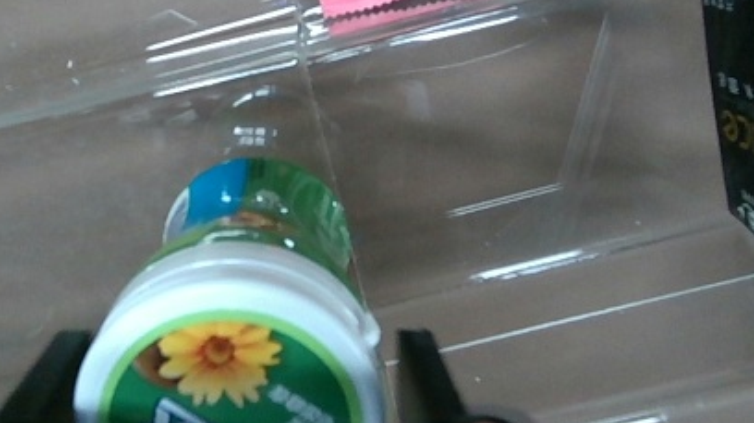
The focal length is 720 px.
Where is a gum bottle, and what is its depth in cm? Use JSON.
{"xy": [233, 412], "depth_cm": 12.2}
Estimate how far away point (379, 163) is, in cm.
28.6
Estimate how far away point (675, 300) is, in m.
0.294
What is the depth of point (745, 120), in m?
0.170
